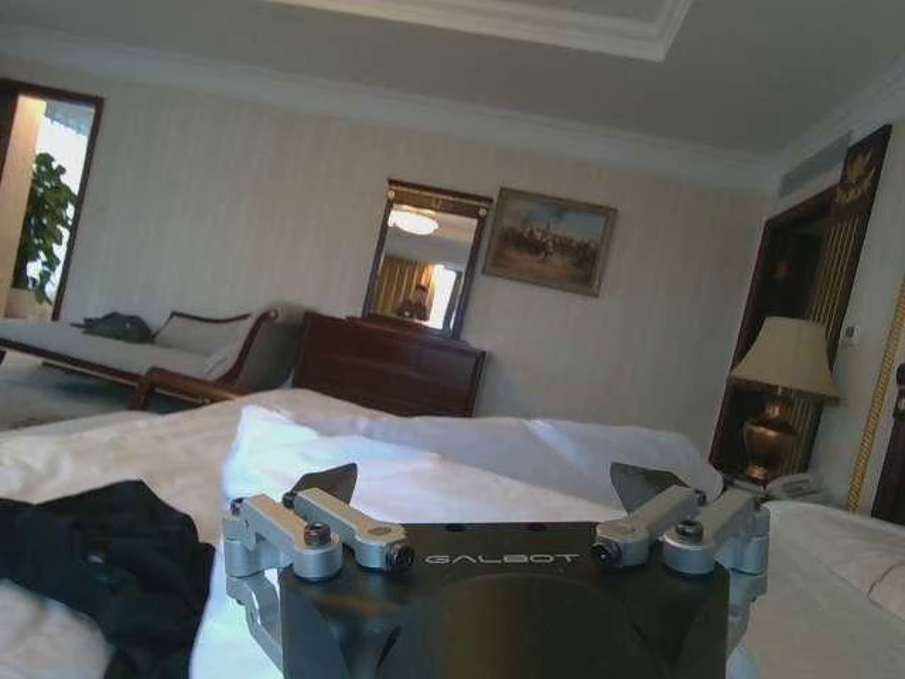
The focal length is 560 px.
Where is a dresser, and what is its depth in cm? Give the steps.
Location: (372, 364)
Opposite edges: (300, 350), (478, 384)
Size in the image = sqrt((478 - 300)**2 + (384 - 350)**2) = 181 px
Real size ~ 110.3 cm
Distance from the camera = focal length * real size / size in the image = 560 * 110.3 / 181 = 341.3 cm
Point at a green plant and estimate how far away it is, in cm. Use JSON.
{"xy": [51, 198], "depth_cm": 484.4}
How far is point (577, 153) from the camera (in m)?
3.619
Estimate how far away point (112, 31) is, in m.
3.744
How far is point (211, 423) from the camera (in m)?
1.289
